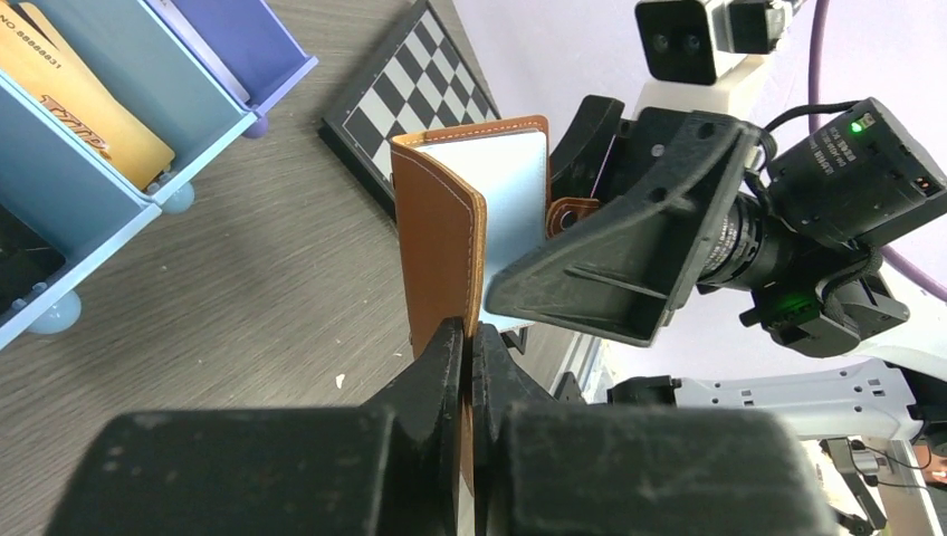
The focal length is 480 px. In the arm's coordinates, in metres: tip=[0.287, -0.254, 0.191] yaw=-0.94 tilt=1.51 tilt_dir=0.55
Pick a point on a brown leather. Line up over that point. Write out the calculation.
Brown leather: pixel (570, 206)
Where the gripper would land: (171, 425)
Gap right in the image ≈ 0.054 m
Gap up in the image ≈ 0.079 m
Image right, in the arm's axes = (cos(yaw), sin(yaw)) = (cos(-0.94), sin(-0.94)) = (0.590, -0.808)
Image up, in the arm's axes = (-sin(yaw), cos(yaw)) = (0.808, 0.590)
Move = gap right × image right + gap up × image up = 0.054 × (0.590, -0.808) + 0.079 × (0.808, 0.590) = (0.096, 0.003) m
Target = tip + move = (0.287, -0.254) + (0.096, 0.003) = (0.383, -0.251) m
Length of the move = √(0.096² + 0.003²) = 0.096 m
Lined up before moving (within 0.02 m)? 0.096 ≥ 0.02, so no
